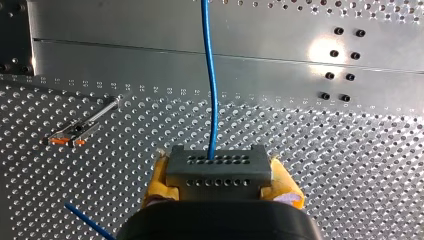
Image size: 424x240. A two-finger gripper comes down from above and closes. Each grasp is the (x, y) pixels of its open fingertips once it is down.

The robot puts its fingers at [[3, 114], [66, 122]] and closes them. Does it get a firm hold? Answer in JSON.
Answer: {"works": false, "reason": "finger_hits_object"}

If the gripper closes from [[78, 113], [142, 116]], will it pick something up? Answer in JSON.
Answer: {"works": false, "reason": "slips"}

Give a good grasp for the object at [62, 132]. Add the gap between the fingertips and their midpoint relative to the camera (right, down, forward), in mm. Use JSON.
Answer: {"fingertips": [[72, 155], [75, 106]], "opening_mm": 56, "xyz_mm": [-146, 3, 315]}

